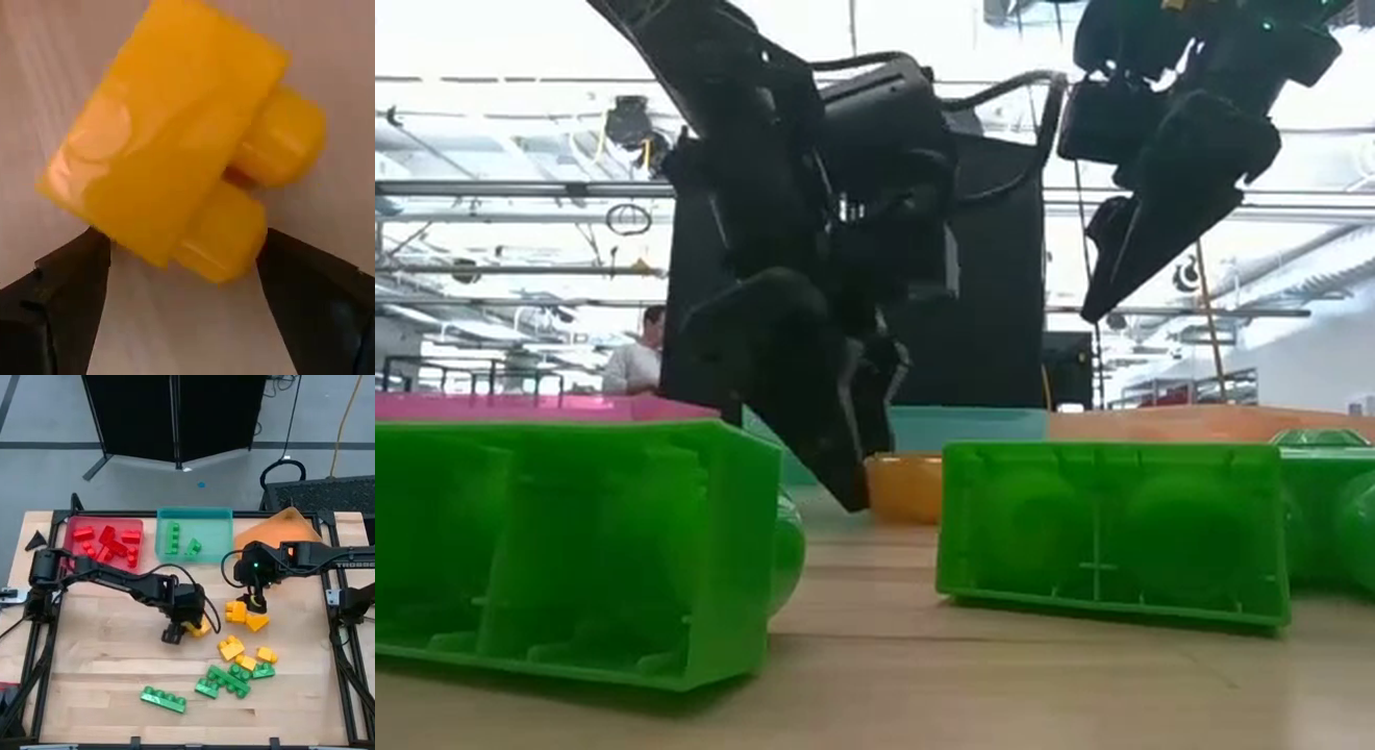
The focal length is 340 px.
In the left-right direction, how far is the yellow brick near (x=161, y=156) from the fingers? Spell it out. -> left eight millimetres
Is the yellow brick near (x=161, y=156) higher or lower than the gripper's aim point in the wrist camera, and by what distance? Spell it out. -> up thirty-five millimetres
